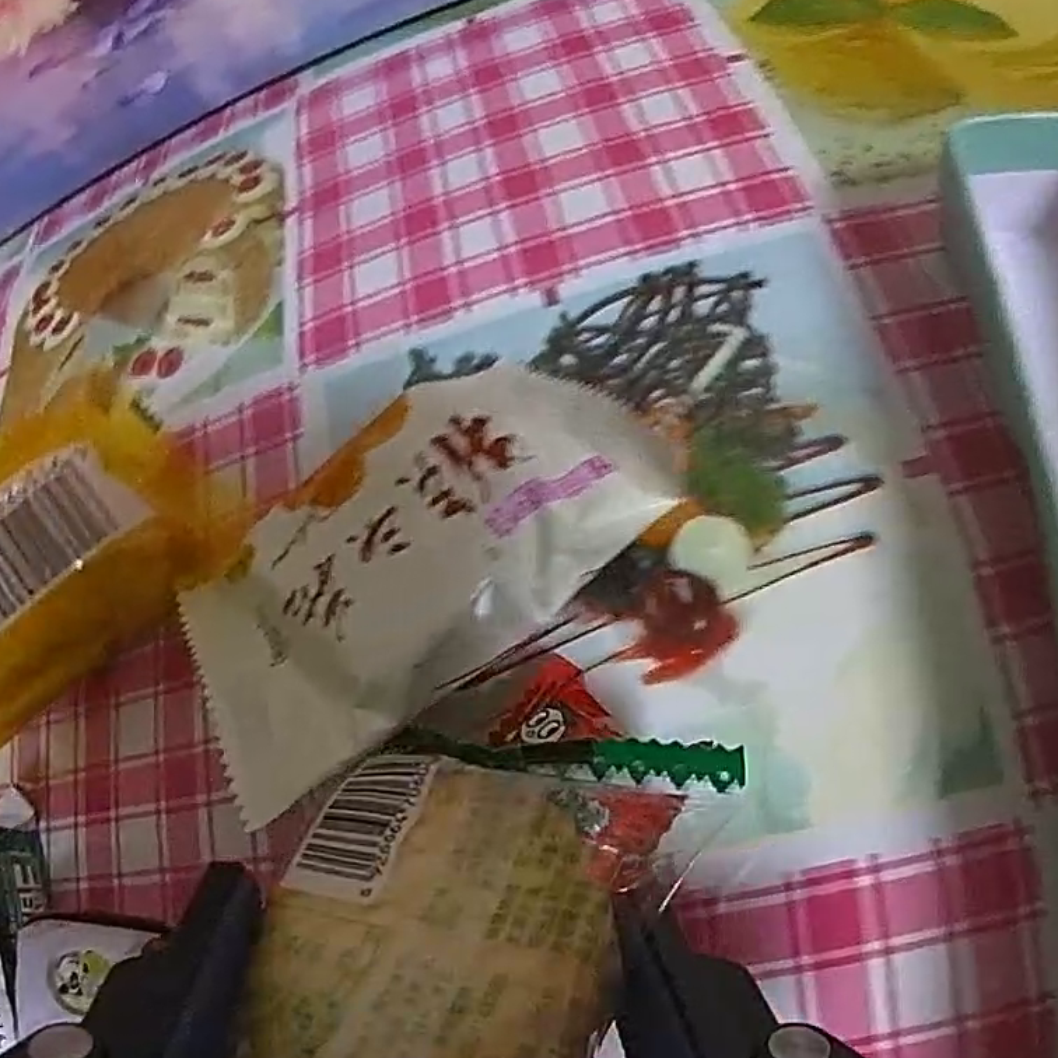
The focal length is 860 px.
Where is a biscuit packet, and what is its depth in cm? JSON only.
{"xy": [476, 498], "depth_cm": 12.9}
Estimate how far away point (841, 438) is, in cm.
13.6
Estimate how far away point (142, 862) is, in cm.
17.5
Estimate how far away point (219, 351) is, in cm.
20.8
